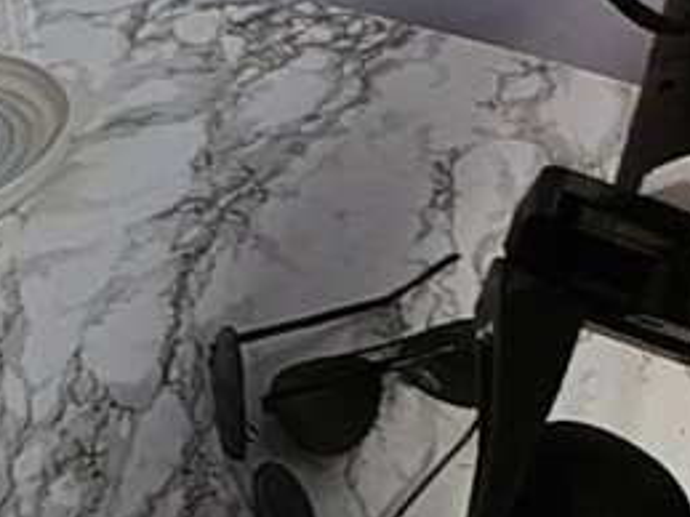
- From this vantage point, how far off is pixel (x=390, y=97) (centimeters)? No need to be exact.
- About 65 cm.
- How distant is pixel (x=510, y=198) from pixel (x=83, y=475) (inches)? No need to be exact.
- About 13 in.
